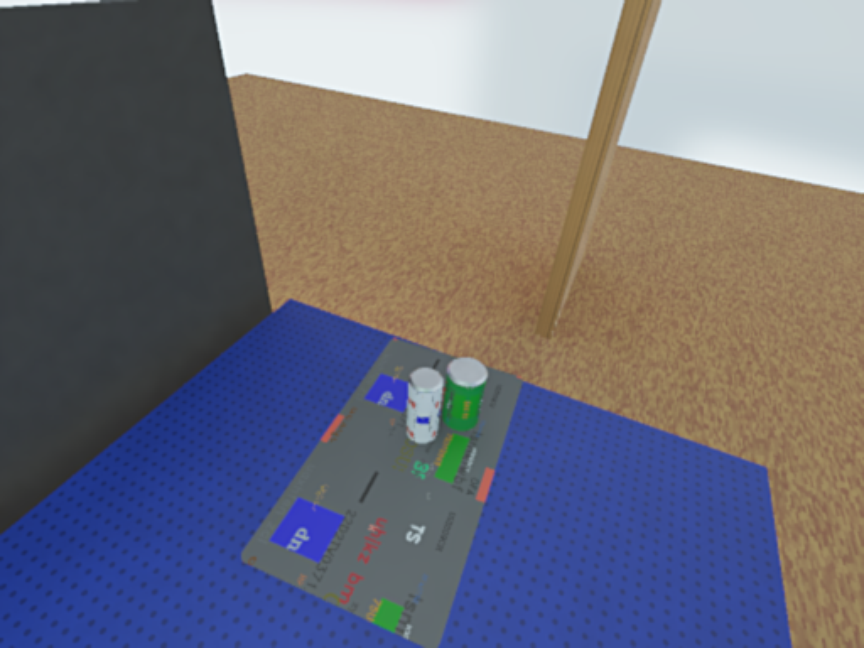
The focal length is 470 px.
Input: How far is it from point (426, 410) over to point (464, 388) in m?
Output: 0.07
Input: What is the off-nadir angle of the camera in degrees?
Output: 51
